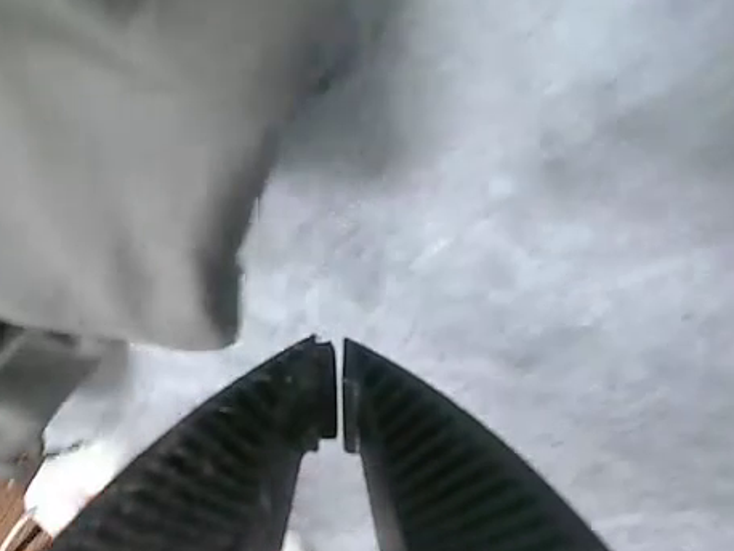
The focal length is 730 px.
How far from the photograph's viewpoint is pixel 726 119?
0.389 ft

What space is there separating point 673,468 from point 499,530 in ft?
0.40

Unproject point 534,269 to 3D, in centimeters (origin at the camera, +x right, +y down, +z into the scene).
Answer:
(3.5, -0.1, 15.2)

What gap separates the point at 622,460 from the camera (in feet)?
0.64

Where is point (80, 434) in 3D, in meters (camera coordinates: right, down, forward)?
(-0.098, 0.055, 0.252)

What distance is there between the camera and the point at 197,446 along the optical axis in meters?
0.10

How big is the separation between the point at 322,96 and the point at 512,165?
0.04 metres

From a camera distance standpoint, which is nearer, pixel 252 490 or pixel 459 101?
pixel 252 490

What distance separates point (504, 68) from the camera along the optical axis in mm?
121

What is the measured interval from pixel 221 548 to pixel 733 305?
11.2cm

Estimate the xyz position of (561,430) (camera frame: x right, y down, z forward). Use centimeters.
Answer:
(5.1, 4.0, 19.0)

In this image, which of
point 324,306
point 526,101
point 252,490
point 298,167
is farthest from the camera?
point 324,306

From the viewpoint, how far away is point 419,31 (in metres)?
0.12

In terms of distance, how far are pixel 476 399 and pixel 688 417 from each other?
5.1 cm

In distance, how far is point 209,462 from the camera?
10.1 cm

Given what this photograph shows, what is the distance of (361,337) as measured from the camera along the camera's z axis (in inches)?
7.19

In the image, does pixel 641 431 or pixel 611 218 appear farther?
pixel 641 431

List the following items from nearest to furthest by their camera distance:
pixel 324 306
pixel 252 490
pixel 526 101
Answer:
1. pixel 252 490
2. pixel 526 101
3. pixel 324 306

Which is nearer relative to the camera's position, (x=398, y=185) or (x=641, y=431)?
(x=398, y=185)

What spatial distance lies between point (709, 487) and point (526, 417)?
5.2 cm

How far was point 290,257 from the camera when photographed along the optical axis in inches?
6.57

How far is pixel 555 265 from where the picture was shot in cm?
14.9

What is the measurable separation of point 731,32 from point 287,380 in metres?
0.09
